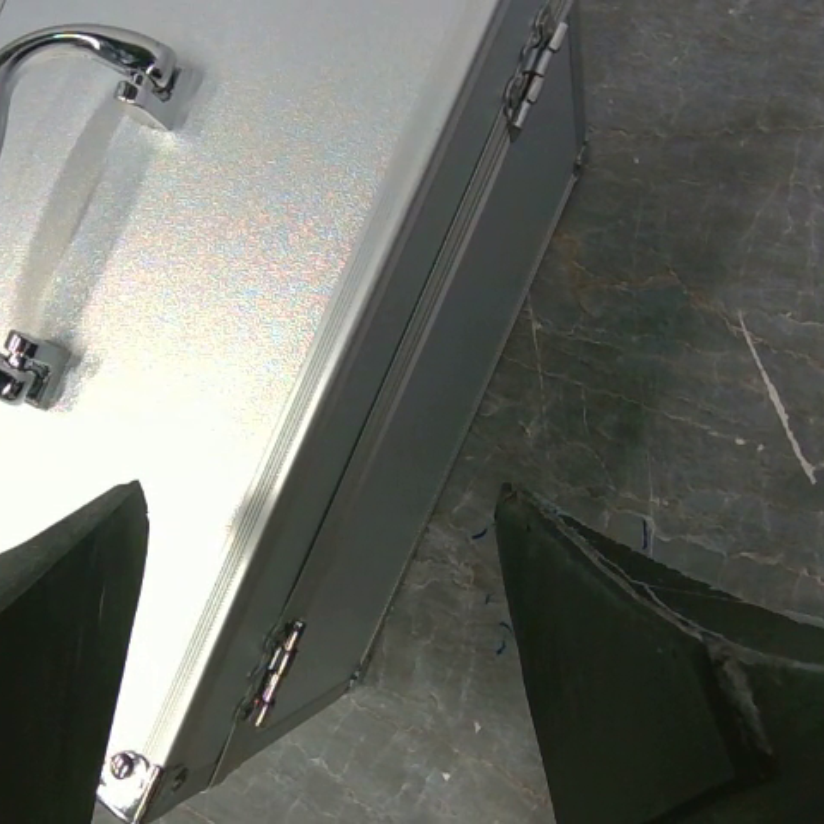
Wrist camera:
Question: Is the latch at x=284, y=653 less than 13cm from where the fingers end?
Answer: Yes.

